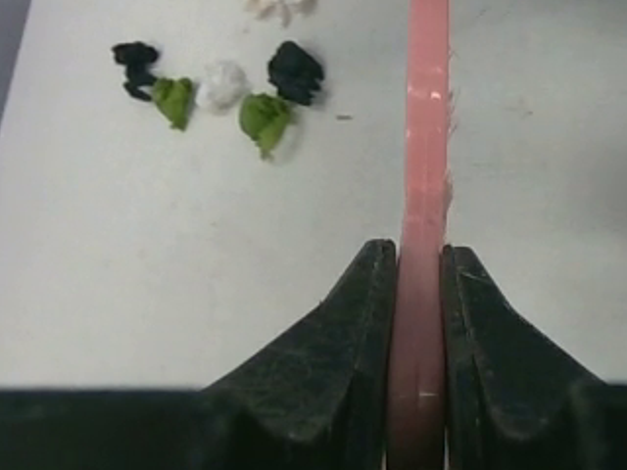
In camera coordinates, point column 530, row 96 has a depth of 42 centimetres.
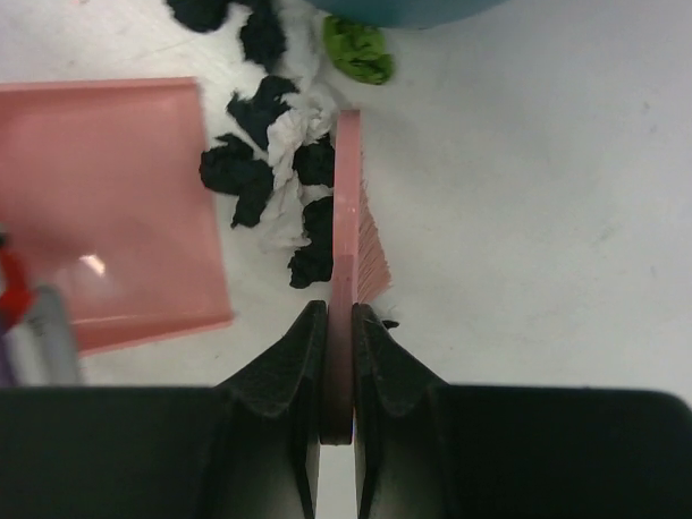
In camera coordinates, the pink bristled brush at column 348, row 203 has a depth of 14 centimetres.
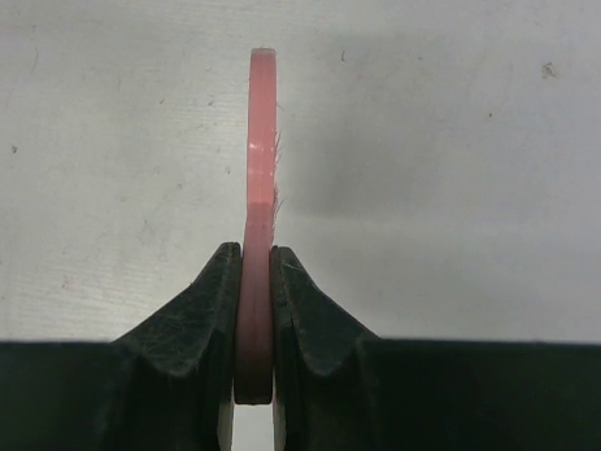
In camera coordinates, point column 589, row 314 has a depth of 38 centimetres.
